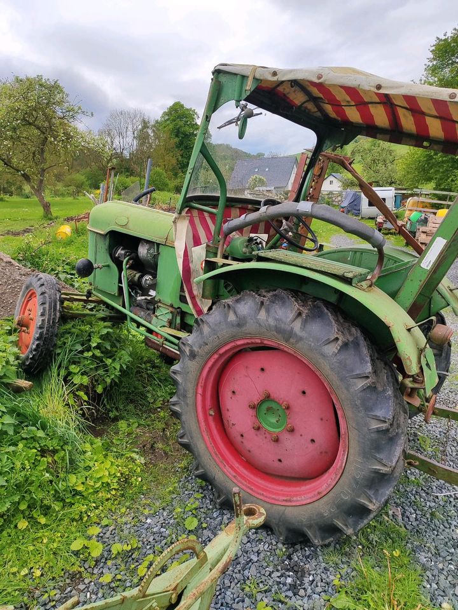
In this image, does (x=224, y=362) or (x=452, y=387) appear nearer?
(x=224, y=362)

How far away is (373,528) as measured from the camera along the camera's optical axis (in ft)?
6.68

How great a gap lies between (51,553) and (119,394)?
53.2 inches

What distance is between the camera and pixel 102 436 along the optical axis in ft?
9.05

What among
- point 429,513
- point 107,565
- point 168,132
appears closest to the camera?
point 107,565

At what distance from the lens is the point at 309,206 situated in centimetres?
180

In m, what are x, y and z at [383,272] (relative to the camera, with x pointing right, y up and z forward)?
(1.00, 0.21, 2.45)

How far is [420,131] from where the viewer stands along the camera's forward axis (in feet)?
6.97

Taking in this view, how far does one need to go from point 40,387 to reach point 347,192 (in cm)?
2232

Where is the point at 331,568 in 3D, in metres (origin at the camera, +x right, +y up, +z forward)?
(0.50, -1.28, 1.83)

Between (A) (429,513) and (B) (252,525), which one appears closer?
(B) (252,525)

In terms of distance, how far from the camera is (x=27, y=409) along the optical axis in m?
2.38

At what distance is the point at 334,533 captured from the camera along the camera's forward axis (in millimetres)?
1802

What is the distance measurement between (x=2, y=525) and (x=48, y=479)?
0.94ft

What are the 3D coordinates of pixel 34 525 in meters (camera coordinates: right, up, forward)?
(-1.02, -1.16, 1.98)

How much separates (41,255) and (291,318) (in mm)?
5481

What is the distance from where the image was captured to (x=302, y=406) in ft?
6.48

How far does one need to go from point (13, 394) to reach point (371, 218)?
75.2 feet

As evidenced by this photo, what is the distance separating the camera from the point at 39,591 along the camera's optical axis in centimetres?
170

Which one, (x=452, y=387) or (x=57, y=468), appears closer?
(x=57, y=468)

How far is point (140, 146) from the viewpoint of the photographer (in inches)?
942

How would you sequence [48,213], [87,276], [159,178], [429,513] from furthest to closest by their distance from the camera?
[159,178], [48,213], [87,276], [429,513]

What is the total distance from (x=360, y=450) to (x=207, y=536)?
0.98m
